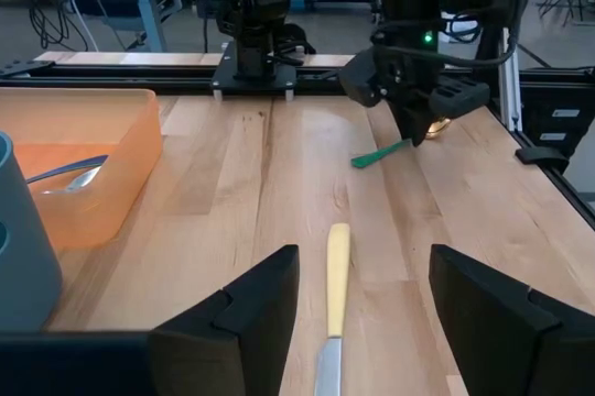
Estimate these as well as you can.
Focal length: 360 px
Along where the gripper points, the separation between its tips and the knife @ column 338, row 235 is 0.195m.
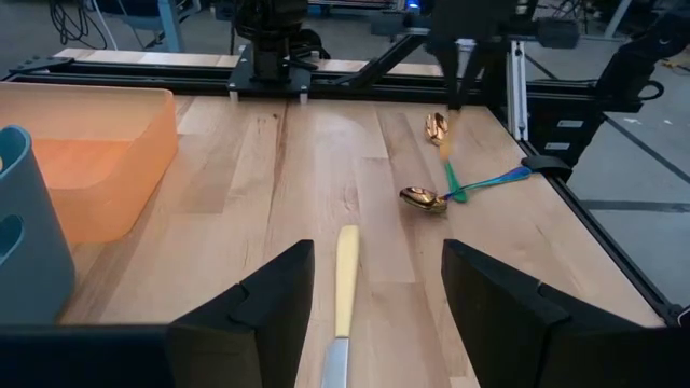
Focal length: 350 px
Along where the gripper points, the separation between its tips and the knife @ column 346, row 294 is 0.137m.
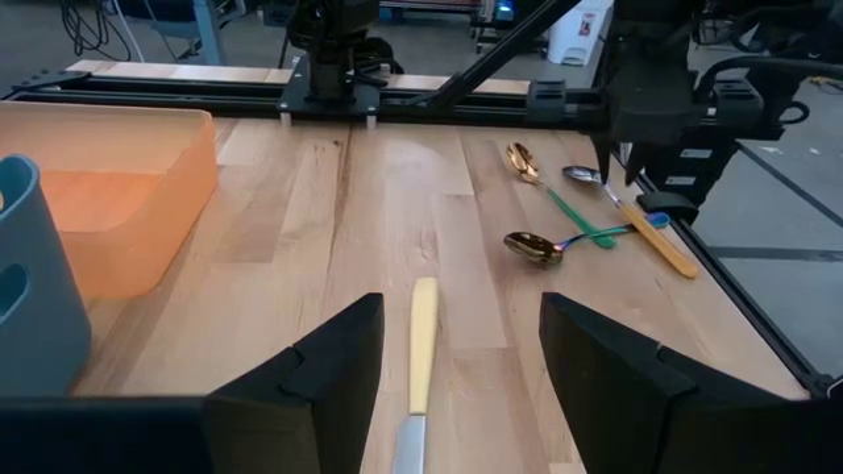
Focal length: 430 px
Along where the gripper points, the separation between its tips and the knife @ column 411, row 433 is 0.096m.
